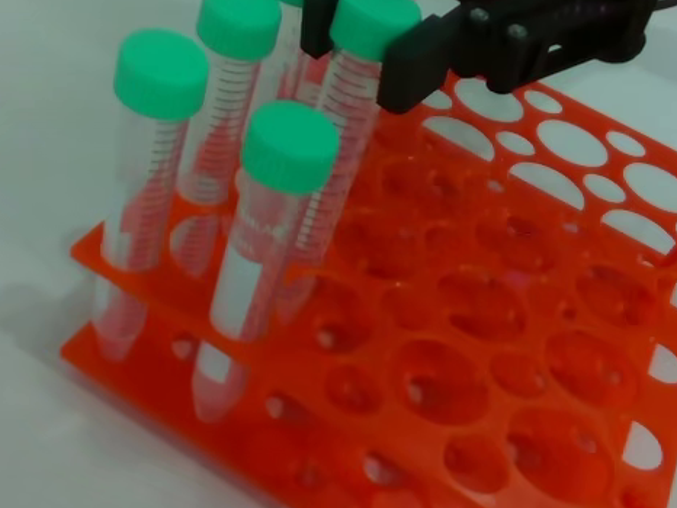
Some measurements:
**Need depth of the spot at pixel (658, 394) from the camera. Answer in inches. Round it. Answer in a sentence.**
Relative to the camera, the spot at pixel (658, 394) sits at a depth of 10 inches.

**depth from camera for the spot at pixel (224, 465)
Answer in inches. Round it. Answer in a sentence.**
In this image, the depth of the spot at pixel (224, 465) is roughly 10 inches.

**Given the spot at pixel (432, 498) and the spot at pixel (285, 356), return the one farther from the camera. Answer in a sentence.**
Of the spot at pixel (432, 498) and the spot at pixel (285, 356), the camera is farther from the spot at pixel (432, 498).

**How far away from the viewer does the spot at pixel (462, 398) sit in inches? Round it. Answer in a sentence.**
The distance from the camera to the spot at pixel (462, 398) is 10 inches.

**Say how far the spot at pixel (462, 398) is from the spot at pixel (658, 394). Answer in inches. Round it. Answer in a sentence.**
The spot at pixel (462, 398) and the spot at pixel (658, 394) are 2 inches apart.

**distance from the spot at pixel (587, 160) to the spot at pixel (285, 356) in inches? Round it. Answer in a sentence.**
A string stretched from the spot at pixel (587, 160) to the spot at pixel (285, 356) would measure 10 inches.

